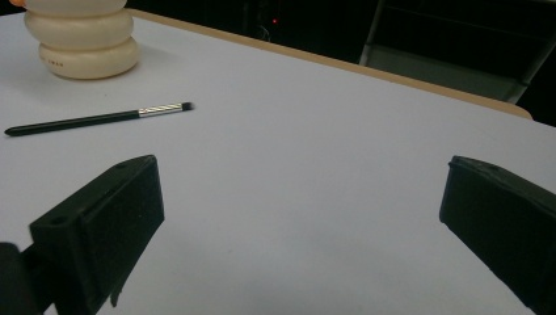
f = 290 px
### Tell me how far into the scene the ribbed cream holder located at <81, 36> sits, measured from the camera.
It's about 28.6 cm away.

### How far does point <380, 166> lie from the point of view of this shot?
24.7 cm from the camera.

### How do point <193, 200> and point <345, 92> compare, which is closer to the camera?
Point <193, 200>, I think.

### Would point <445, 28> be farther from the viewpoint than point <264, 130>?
yes

